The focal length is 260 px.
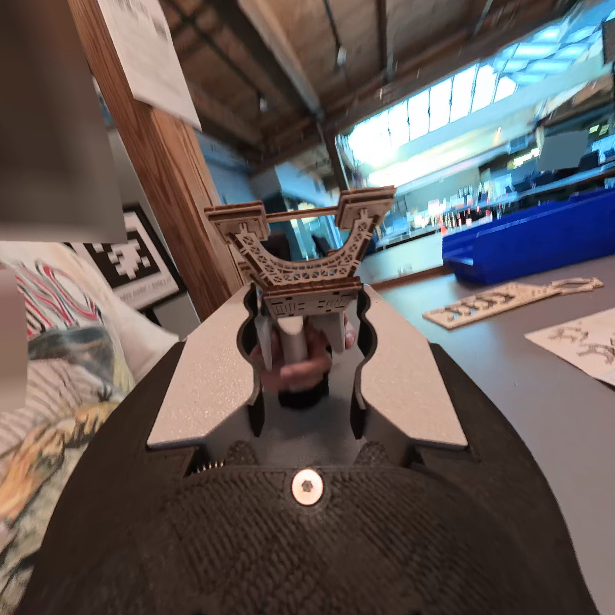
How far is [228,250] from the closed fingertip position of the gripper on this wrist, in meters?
0.881

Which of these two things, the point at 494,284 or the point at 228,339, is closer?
the point at 228,339

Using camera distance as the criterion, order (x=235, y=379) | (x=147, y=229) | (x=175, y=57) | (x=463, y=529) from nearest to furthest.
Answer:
(x=463, y=529), (x=235, y=379), (x=147, y=229), (x=175, y=57)

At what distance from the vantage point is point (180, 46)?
280.9 cm

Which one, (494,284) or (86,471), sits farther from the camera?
(494,284)

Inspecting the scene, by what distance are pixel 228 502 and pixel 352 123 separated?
227.37 inches

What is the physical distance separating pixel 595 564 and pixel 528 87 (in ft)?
23.377

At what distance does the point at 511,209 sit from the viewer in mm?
3953

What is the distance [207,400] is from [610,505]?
201 mm

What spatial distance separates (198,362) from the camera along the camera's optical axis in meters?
0.082

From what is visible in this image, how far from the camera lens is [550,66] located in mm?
4270

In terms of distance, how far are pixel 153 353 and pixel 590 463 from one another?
471 millimetres

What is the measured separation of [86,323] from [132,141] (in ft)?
2.812

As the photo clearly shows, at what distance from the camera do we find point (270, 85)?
3845 mm

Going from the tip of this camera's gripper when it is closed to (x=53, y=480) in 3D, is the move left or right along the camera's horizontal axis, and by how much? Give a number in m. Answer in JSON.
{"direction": "left", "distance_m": 0.196}

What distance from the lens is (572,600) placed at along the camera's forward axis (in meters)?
0.040

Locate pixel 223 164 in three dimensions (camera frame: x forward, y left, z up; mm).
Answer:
(4560, 1486, 2527)

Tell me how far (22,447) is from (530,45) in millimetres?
6754

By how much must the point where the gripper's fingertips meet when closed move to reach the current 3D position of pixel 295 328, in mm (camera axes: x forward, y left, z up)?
(102, 12, -35)

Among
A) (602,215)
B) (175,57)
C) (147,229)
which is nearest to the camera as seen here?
(602,215)

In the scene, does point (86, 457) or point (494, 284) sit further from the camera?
point (494, 284)

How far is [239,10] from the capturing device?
2.652m

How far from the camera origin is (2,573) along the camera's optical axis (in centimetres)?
16.0

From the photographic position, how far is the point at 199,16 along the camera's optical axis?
2533mm

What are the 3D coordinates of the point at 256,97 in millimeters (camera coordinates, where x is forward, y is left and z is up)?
(3985, 784, 3248)

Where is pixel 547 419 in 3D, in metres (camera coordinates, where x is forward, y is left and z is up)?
(0.185, -0.173, -0.080)

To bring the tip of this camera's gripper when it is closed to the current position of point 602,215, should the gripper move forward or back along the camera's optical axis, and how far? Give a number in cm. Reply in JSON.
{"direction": "forward", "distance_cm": 27.2}
